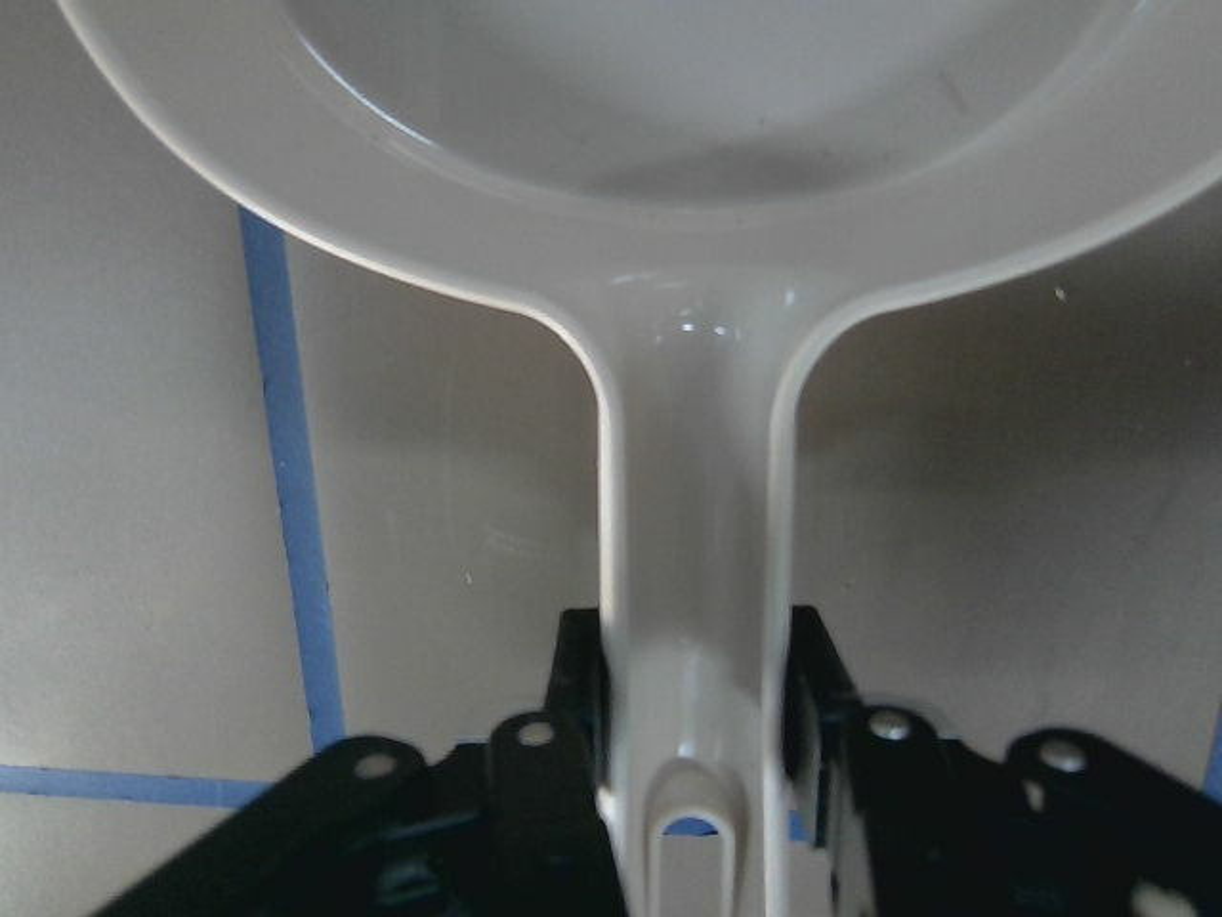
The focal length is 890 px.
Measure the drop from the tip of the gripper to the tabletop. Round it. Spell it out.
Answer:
Six centimetres.
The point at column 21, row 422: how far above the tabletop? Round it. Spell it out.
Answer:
Zero centimetres.
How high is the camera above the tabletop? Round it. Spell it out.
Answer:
Twenty centimetres.
